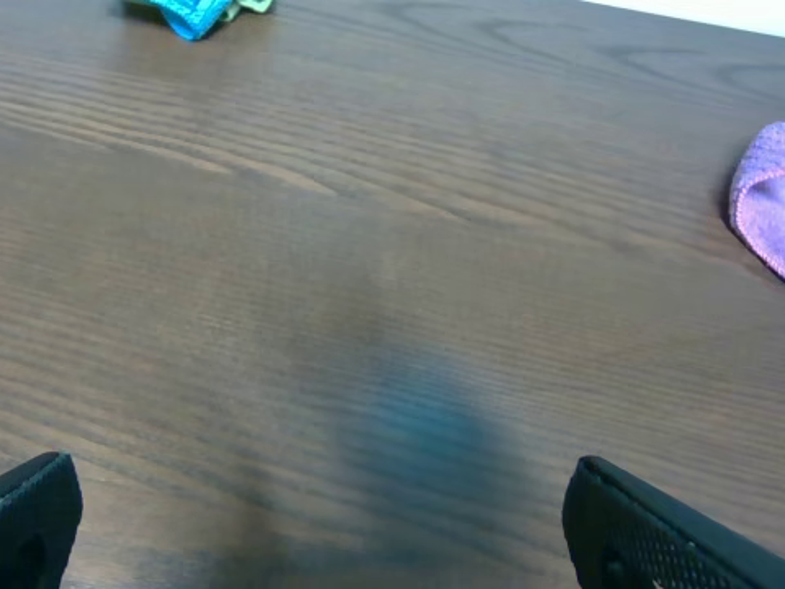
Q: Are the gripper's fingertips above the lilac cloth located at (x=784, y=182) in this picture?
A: no
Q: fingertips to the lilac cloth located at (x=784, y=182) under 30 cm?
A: no
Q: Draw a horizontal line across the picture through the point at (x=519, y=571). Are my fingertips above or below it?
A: above
